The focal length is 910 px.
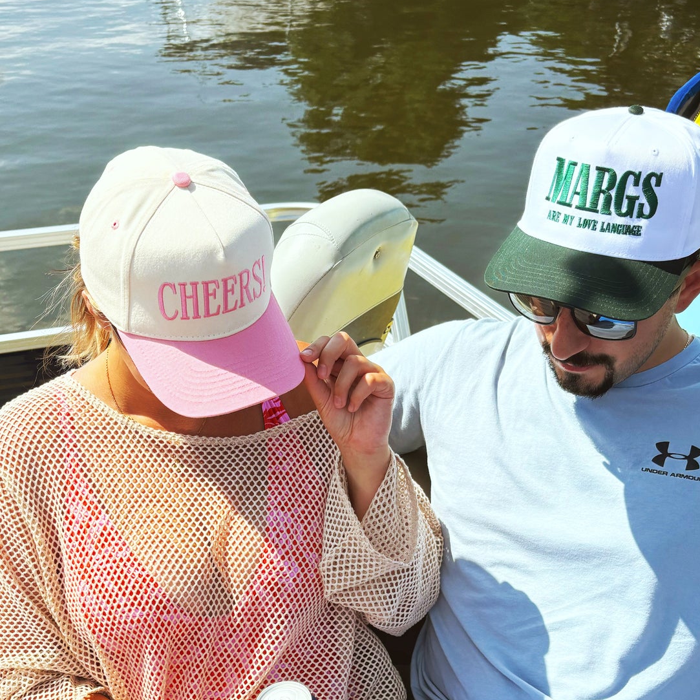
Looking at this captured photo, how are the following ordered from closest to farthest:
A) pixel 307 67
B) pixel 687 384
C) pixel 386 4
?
1. pixel 687 384
2. pixel 307 67
3. pixel 386 4

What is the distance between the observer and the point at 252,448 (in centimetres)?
151

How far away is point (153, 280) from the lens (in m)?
1.31

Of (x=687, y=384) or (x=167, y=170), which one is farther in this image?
(x=687, y=384)

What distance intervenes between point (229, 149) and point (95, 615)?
11187 mm

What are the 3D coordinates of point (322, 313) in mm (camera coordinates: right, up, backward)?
(-67, 90, -2249)

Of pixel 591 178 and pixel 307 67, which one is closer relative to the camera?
pixel 591 178

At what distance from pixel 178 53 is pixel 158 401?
586 inches

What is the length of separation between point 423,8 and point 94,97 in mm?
8021

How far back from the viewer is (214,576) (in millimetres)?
1464

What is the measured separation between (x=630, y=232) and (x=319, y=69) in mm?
14030

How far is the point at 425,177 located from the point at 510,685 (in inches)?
405

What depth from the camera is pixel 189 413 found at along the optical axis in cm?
132

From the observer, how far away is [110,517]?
144cm

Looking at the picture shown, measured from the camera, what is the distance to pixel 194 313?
4.40ft

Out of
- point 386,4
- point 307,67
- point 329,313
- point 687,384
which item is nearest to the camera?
point 687,384

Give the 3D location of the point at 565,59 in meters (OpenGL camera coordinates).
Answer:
(3.61, 4.86, -15.30)

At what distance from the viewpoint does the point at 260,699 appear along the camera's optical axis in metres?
1.29

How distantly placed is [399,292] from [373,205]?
319 millimetres

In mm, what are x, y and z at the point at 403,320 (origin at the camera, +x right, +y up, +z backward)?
(170, 93, -2919)

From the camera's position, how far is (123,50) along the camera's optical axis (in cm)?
1536

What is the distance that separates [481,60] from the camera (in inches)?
613
